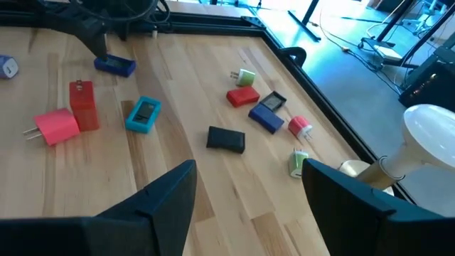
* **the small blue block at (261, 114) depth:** 43.7 cm
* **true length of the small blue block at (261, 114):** 6.2 cm
